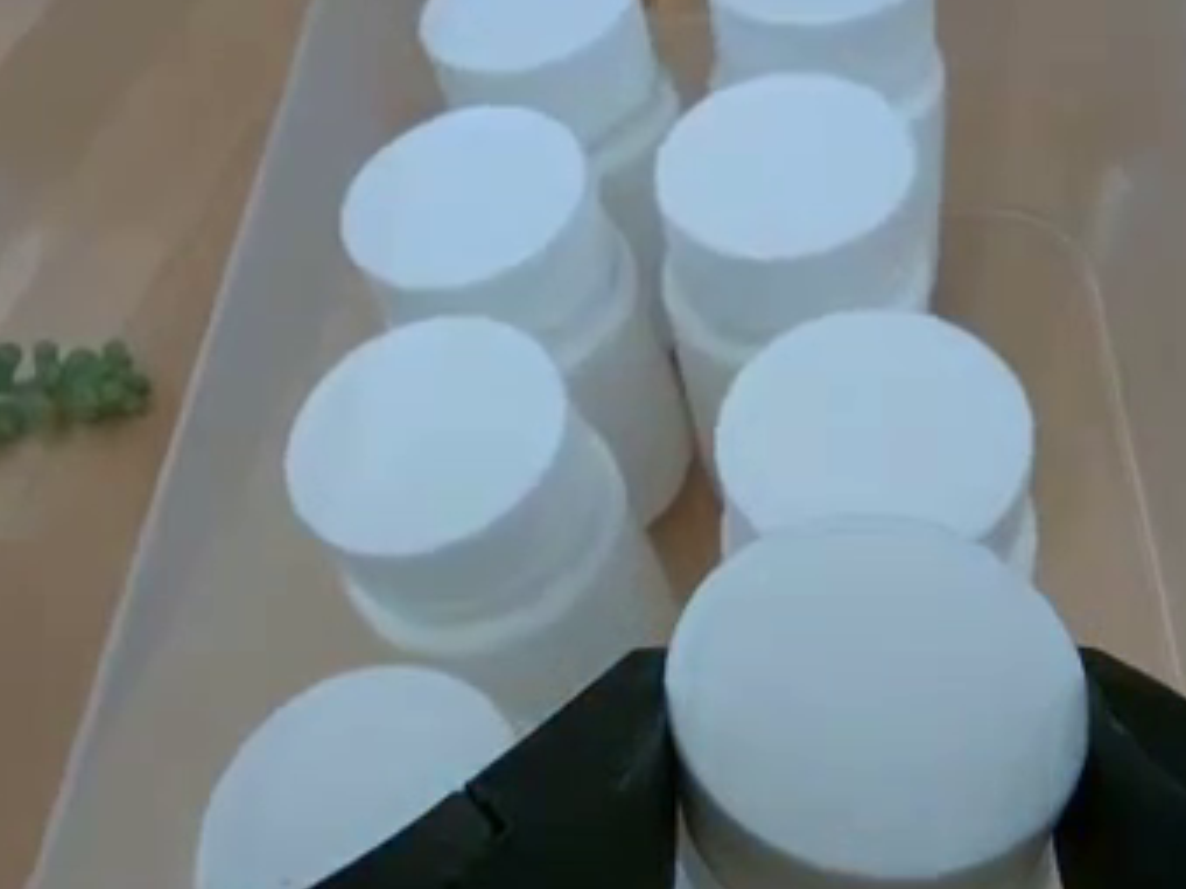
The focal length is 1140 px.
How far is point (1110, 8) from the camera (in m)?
0.276
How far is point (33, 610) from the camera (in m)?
0.219
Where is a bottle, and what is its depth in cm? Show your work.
Pixel: (453, 477)
Edge pixels: (348, 597), (600, 439)
Size in the image = sqrt((600 - 348)^2 + (597 - 439)^2) = 297 px
Actual size ≈ 3.7 cm
Depth = focal length * actual size / size in the image = 1140 * 3.7 / 297 = 14.2 cm
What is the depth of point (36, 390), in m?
0.239
